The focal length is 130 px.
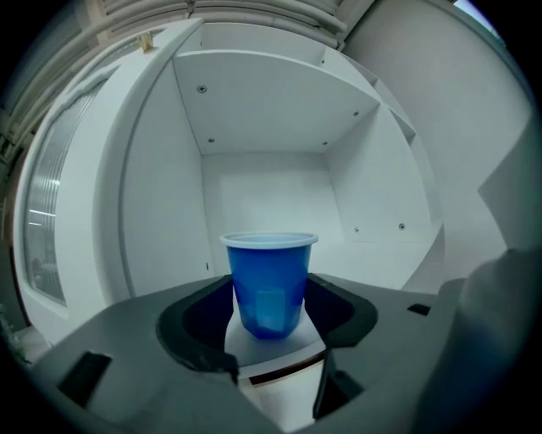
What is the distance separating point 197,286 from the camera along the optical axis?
63mm

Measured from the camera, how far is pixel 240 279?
0.255 feet

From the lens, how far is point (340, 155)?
1.104 feet

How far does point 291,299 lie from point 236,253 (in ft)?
0.160

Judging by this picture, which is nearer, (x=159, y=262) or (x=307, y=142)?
(x=159, y=262)

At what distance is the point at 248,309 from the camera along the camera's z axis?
79mm

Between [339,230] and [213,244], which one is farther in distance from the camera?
[339,230]

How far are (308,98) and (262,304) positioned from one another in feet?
1.000

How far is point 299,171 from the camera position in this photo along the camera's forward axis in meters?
0.366

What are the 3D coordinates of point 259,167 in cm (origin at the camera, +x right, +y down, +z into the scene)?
(-3.2, -12.8, 33.4)

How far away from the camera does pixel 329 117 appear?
0.235m

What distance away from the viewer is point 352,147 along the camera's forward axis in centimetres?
28.9

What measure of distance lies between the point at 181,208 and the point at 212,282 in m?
0.119

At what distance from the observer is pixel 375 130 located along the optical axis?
21.6cm

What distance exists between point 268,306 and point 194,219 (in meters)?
0.183

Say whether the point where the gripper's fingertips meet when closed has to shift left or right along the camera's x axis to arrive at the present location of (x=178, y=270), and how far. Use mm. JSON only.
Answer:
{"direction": "left", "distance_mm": 101}

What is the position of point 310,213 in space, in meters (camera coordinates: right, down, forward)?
(0.112, -0.004, 0.358)

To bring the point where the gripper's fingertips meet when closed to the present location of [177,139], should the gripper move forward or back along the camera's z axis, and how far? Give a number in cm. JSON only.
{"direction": "forward", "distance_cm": 2.6}

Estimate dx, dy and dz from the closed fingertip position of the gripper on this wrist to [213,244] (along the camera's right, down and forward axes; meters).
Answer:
(-0.141, 0.016, 0.166)

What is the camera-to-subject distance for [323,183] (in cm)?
38.5

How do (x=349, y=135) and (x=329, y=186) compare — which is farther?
(x=329, y=186)

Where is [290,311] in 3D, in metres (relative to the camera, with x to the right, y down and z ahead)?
(0.014, 0.069, 0.078)

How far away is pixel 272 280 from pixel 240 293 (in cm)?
3.1

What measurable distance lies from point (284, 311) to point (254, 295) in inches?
0.96

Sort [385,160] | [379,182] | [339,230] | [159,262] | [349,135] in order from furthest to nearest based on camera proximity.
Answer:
[339,230] > [349,135] > [379,182] > [385,160] > [159,262]

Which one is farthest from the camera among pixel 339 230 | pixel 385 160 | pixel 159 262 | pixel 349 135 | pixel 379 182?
pixel 339 230

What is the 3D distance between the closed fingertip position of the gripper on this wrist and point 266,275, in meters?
0.045
